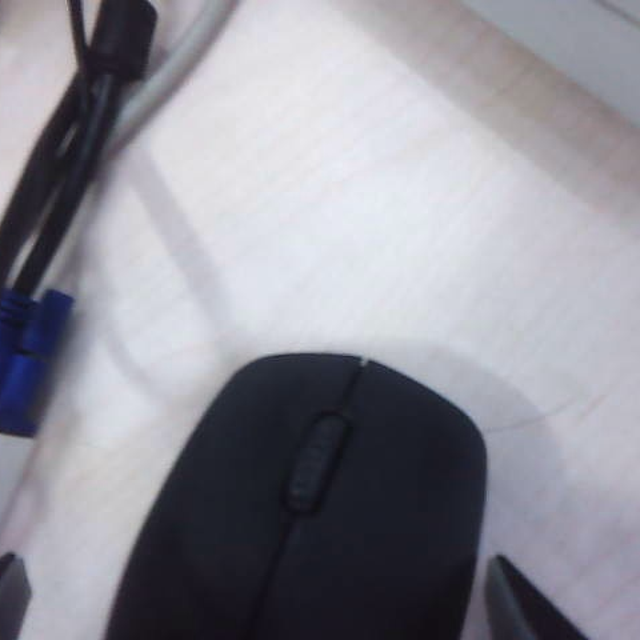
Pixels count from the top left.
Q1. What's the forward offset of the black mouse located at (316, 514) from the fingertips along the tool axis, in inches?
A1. Approx. 0.4 in.

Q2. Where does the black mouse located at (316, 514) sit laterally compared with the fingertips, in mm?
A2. It's 10 mm right.

